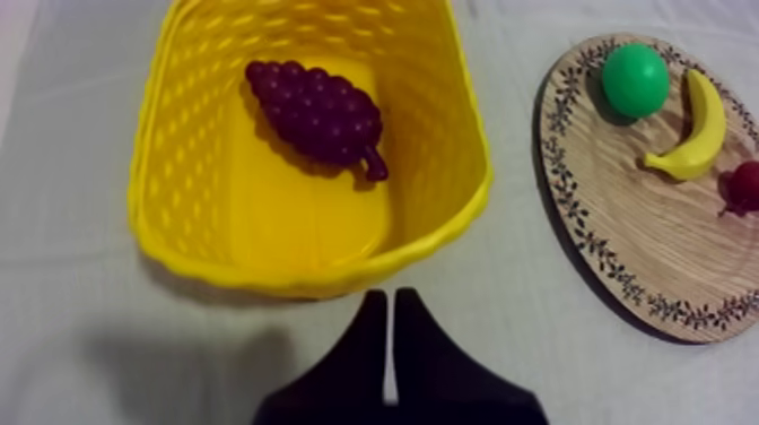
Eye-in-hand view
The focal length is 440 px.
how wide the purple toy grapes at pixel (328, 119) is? 6.3 cm or so.
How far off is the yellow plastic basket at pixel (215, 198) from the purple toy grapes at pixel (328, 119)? That's roughly 10.4 cm.
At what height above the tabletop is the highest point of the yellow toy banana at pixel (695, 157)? Its top is 3.9 cm up.
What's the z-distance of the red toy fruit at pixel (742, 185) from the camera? 31.6 cm.
